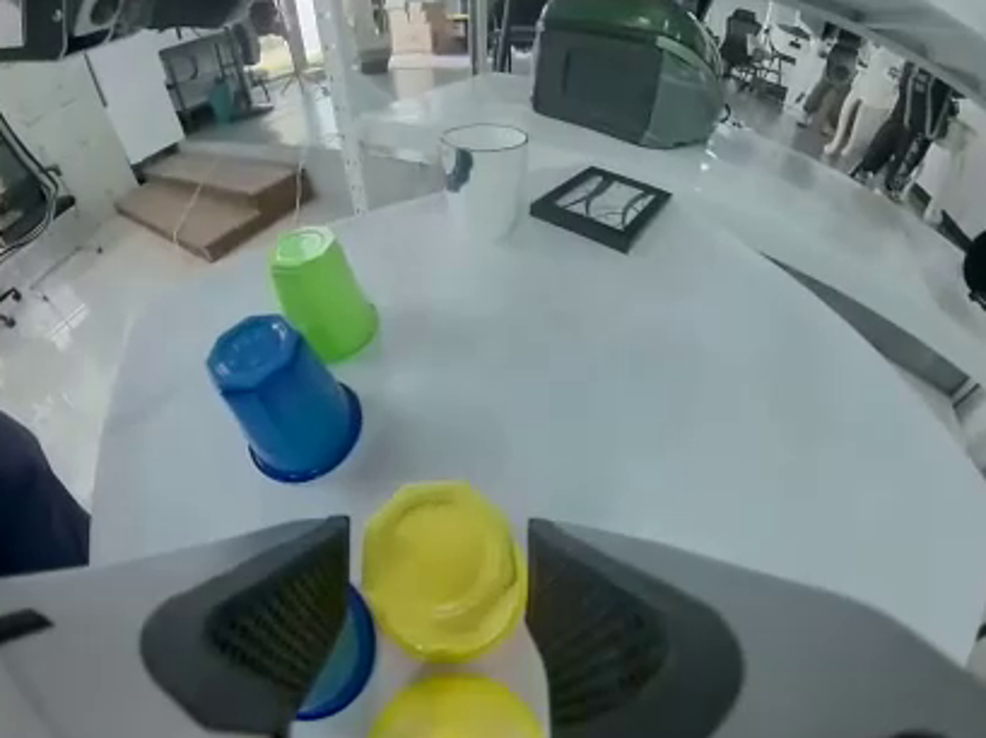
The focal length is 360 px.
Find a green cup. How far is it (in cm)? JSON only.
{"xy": [321, 300], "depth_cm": 22.6}
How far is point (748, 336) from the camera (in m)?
0.244
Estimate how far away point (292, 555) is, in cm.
7.6
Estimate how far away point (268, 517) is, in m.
0.182
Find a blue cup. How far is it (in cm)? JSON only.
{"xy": [300, 420], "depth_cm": 17.4}
